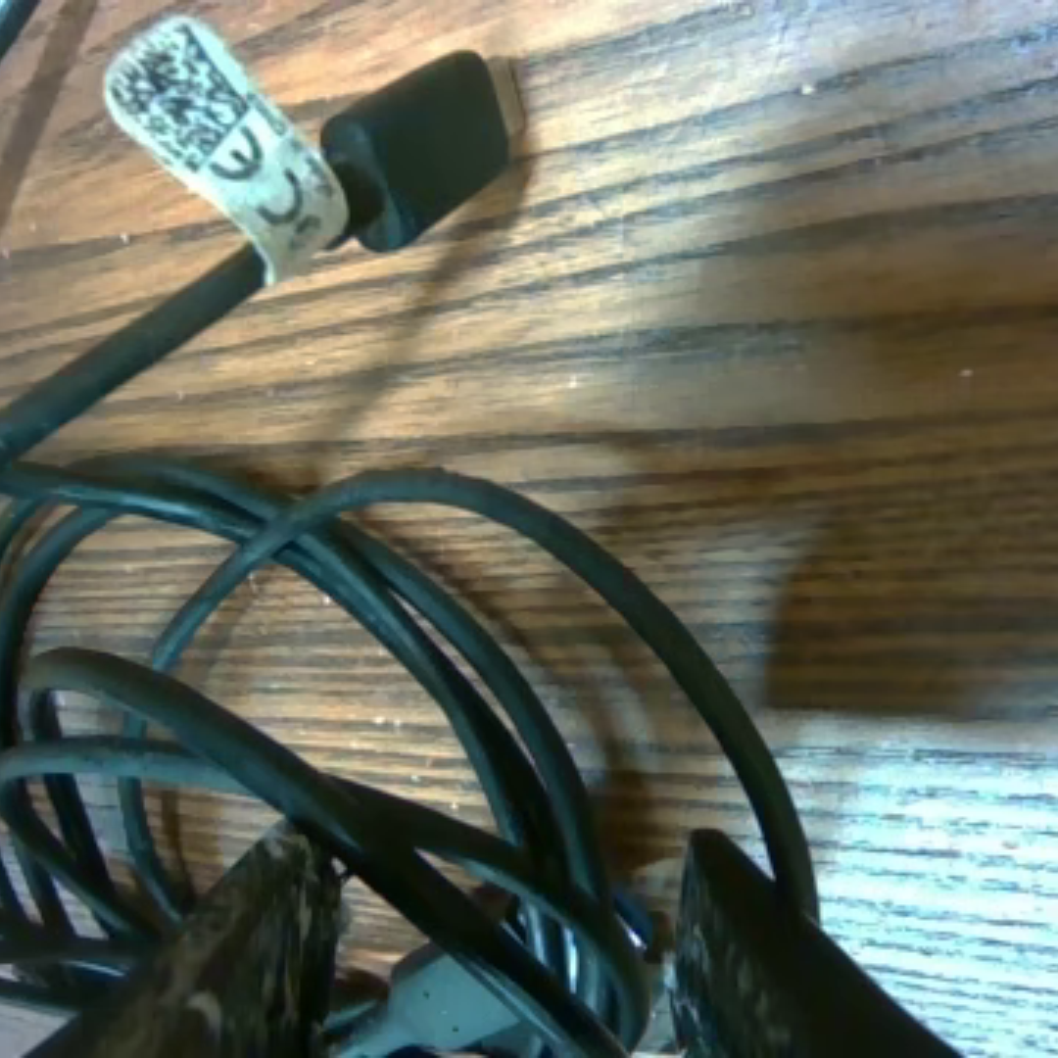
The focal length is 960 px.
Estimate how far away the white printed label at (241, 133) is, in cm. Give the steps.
Actual span ≈ 1.0 cm
Edges: (183, 184), (274, 105)
Apparent span = √((274 − 183)² + (184 − 105)²) = 121 px
Depth = focal length × actual span ÷ apparent span = 960 × 1.0 ÷ 121 = 7.9 cm
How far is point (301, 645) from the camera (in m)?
0.139
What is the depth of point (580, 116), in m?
0.102
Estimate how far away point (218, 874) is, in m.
0.160
